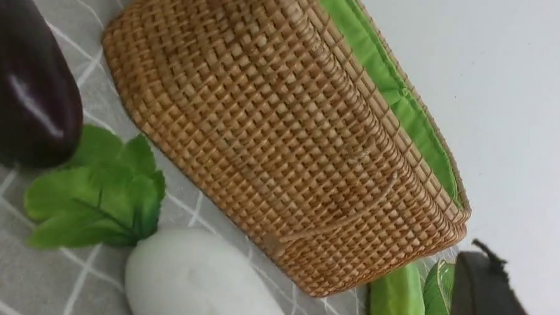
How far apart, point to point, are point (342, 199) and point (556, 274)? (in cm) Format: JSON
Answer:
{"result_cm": 80.5}
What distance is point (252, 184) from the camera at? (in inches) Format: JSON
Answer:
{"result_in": 13.2}
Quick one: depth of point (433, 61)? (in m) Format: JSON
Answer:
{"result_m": 0.780}
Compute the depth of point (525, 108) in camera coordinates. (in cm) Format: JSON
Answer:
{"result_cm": 80.7}
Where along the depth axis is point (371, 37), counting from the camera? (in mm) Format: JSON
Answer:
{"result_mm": 461}
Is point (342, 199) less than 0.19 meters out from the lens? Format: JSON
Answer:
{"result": false}
